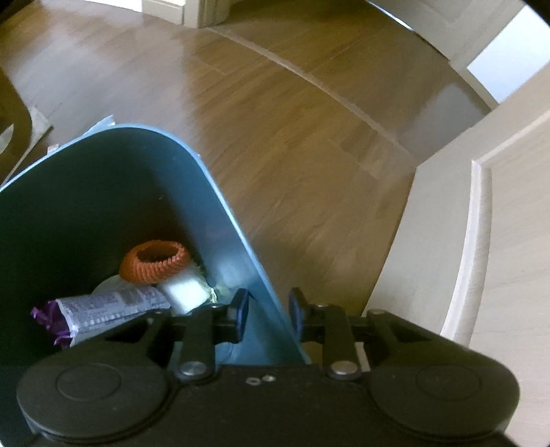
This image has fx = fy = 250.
the surface at (x=367, y=259) or the surface at (x=361, y=434) nearer to camera
A. the surface at (x=361, y=434)
B. the surface at (x=367, y=259)
A
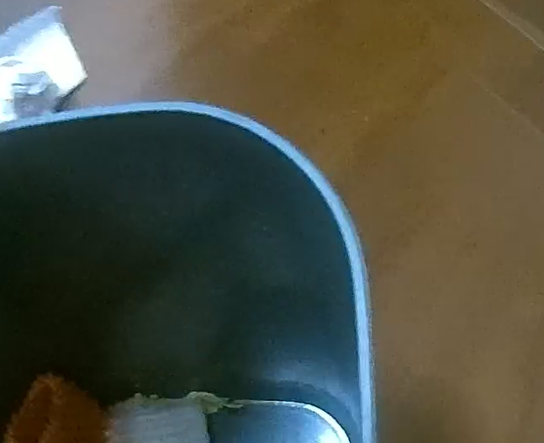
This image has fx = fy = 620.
the surface at (x=497, y=17) or the surface at (x=517, y=253) nearer to camera
A. the surface at (x=517, y=253)
B. the surface at (x=497, y=17)
A
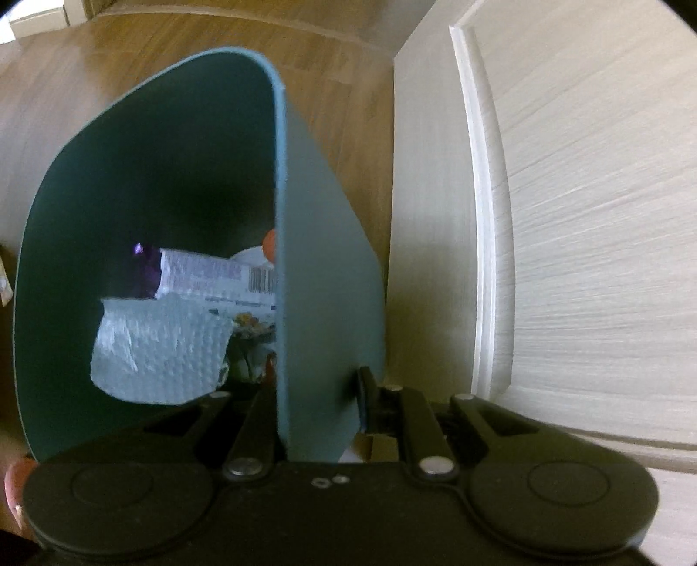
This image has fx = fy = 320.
the surface at (x=222, y=42) or the surface at (x=377, y=53) nearer to camera
A. the surface at (x=377, y=53)
B. the surface at (x=222, y=42)
B
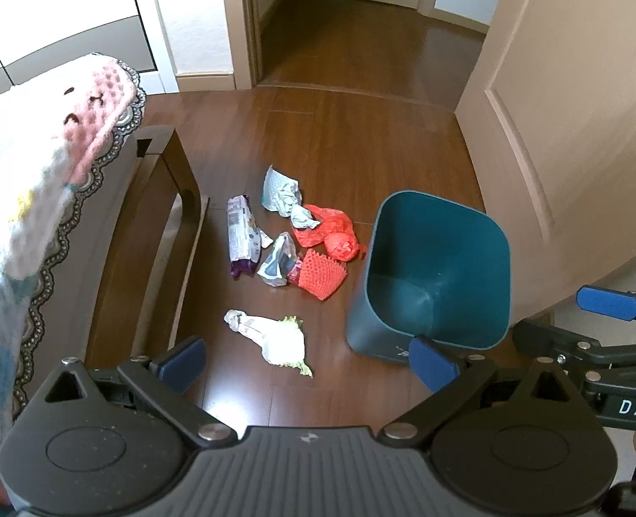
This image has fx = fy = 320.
the surface at (x=512, y=465) or the surface at (x=460, y=161) nearer to camera
A. the surface at (x=460, y=161)
B. the surface at (x=512, y=465)
B
